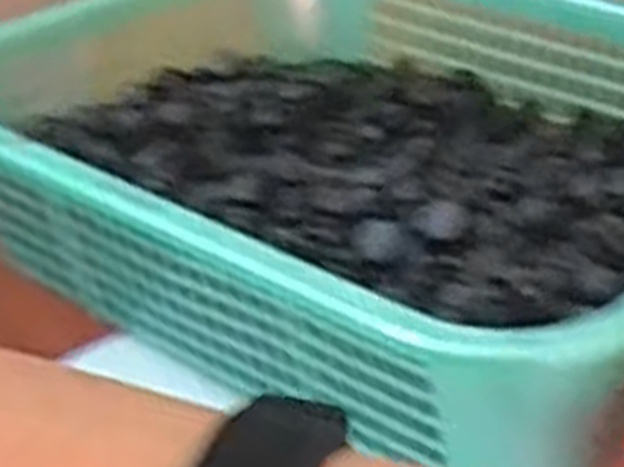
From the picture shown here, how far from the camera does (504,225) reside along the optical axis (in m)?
0.531

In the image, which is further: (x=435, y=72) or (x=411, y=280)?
(x=435, y=72)

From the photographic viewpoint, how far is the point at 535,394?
1.452 feet

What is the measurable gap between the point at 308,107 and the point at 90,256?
0.424ft

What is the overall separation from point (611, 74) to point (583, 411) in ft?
0.946

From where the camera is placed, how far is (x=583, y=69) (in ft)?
2.304

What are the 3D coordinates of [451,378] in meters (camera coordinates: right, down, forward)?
(0.046, 0.047, 0.448)

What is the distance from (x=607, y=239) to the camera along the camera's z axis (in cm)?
53.1

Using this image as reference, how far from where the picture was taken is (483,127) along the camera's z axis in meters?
0.719

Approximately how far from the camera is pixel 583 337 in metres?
0.436

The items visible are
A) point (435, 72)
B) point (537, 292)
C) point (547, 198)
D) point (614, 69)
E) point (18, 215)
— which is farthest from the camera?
point (435, 72)

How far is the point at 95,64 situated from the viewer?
74.1 centimetres

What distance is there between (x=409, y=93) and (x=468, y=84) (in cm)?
3.4

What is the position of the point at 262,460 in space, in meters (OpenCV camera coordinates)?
(-0.008, 0.038, 0.233)

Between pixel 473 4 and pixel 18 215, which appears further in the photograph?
pixel 473 4

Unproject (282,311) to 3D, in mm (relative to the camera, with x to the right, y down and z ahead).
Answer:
(-10, 28, 501)

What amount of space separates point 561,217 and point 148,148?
189 mm

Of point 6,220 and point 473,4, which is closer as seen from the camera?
point 6,220

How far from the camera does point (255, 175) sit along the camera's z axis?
54.8 centimetres

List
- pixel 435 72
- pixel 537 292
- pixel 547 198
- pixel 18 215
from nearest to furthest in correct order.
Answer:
pixel 537 292 < pixel 547 198 < pixel 18 215 < pixel 435 72

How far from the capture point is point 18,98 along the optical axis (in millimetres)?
724

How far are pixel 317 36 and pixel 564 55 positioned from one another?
0.159 meters

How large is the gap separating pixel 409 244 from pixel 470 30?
0.260 metres
